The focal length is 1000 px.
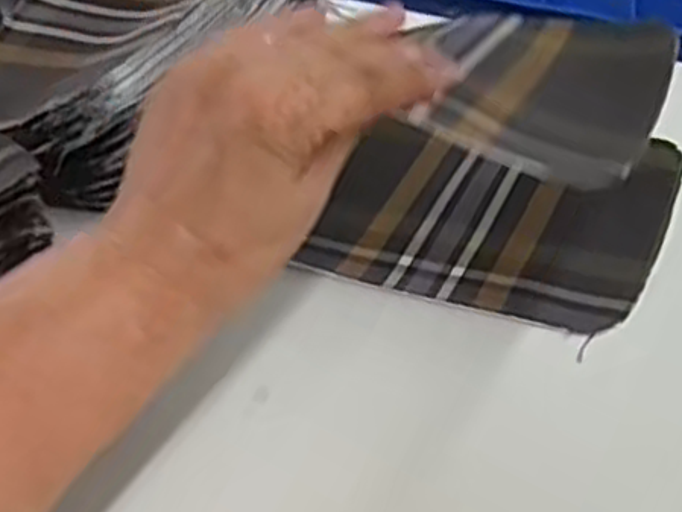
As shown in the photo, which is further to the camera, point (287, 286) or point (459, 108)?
point (287, 286)

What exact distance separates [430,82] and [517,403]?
0.13m

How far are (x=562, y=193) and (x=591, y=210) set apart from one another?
19mm

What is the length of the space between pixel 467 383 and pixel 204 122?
0.508 ft

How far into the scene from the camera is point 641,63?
0.42 m

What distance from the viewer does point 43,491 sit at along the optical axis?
32.0 cm

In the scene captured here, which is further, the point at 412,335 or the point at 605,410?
the point at 412,335

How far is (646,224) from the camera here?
1.489 ft

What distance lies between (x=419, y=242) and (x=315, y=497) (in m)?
0.14

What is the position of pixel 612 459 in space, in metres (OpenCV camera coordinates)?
(0.103, 0.077, 0.371)

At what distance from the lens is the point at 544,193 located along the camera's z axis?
1.594 feet

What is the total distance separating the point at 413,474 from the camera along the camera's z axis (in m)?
0.39

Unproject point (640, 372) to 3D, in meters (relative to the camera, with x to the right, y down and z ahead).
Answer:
(0.121, 0.048, 0.396)

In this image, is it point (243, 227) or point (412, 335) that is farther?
point (412, 335)

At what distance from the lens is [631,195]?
0.47m

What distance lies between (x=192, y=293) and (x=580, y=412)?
15.8cm

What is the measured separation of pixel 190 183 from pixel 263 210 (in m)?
0.03

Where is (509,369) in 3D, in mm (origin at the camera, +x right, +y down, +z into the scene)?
(70, 48, 413)

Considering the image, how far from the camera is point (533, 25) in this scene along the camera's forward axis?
1.547 feet

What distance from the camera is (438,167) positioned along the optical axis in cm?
52.2

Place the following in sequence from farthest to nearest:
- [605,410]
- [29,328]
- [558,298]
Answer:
[558,298]
[605,410]
[29,328]

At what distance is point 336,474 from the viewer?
1.297 ft

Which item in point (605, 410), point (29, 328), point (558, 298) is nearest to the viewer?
point (29, 328)
